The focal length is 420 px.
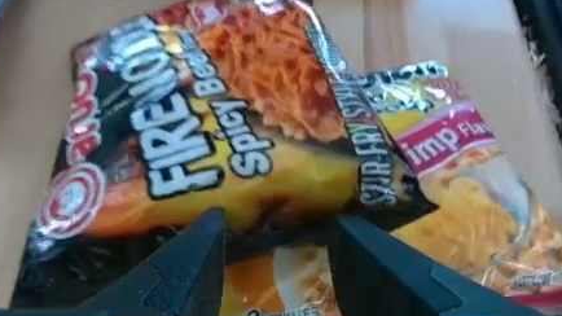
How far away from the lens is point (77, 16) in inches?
8.83

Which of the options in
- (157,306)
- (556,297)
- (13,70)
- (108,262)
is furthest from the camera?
(13,70)

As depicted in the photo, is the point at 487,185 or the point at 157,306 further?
the point at 487,185

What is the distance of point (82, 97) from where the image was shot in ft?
0.472

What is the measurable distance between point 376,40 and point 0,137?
20.1 centimetres

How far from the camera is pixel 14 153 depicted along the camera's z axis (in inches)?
6.93

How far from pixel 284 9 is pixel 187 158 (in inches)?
2.66

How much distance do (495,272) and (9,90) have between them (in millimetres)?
219

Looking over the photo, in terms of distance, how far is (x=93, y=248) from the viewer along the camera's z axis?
0.108m

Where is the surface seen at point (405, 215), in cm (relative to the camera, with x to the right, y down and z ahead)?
(3.2, 1.5, 11.2)

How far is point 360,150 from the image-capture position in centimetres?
10.9

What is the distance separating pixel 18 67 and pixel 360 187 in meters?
0.188

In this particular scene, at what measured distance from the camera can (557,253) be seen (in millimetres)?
145

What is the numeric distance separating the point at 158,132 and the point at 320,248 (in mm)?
59

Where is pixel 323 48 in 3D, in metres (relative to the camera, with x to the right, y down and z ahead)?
(0.013, -0.034, 0.134)

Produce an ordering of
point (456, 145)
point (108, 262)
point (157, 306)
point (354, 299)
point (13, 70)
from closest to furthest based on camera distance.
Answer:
1. point (157, 306)
2. point (354, 299)
3. point (108, 262)
4. point (456, 145)
5. point (13, 70)

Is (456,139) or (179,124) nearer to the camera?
(179,124)

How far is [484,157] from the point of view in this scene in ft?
0.532

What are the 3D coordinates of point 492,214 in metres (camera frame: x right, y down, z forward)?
(0.070, 0.019, 0.149)

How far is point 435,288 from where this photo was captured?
0.068m

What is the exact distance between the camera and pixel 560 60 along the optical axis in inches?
9.65

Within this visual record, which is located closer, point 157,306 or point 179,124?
point 157,306

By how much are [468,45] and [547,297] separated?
0.506 feet
